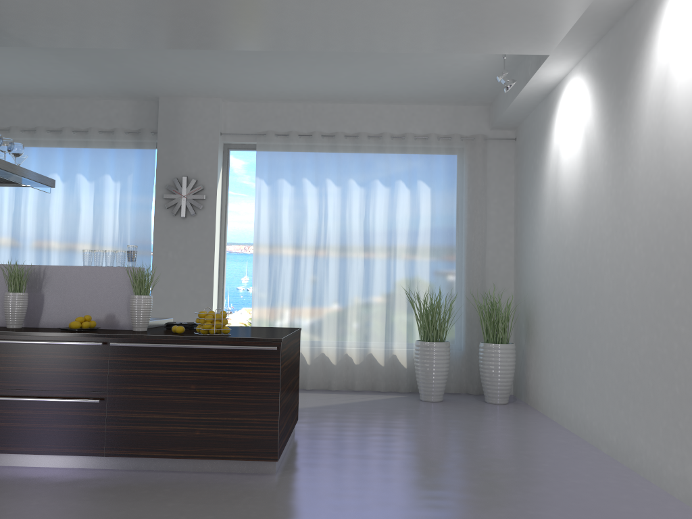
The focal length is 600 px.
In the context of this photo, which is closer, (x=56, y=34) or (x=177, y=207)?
(x=56, y=34)

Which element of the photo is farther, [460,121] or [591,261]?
[460,121]

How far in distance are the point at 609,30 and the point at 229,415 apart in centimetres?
395

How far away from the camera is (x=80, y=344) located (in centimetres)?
375

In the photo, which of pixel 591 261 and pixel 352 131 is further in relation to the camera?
pixel 352 131

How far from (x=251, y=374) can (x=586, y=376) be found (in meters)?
2.81

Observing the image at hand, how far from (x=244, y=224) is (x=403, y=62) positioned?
2.80 metres

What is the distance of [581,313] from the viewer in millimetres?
5025

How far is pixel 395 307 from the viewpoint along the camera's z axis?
7207 mm

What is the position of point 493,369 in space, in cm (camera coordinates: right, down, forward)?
(158, 119, 643)

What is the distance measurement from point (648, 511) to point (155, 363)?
9.75 ft

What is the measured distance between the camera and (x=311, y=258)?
283 inches

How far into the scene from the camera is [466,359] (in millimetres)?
7158

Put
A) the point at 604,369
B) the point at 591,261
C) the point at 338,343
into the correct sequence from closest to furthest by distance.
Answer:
1. the point at 604,369
2. the point at 591,261
3. the point at 338,343

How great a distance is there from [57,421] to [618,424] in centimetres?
379

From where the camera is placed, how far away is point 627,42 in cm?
426

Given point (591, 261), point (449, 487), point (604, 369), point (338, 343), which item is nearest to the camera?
point (449, 487)

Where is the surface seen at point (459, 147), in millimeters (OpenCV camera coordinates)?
(1378, -1353, 7251)

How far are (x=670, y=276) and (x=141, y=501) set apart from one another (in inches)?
130

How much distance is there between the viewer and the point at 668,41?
3688 millimetres

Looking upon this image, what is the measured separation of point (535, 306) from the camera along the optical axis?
249 inches

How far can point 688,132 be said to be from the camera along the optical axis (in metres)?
3.44

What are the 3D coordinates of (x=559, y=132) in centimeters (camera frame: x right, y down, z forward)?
(202, -121, 567)
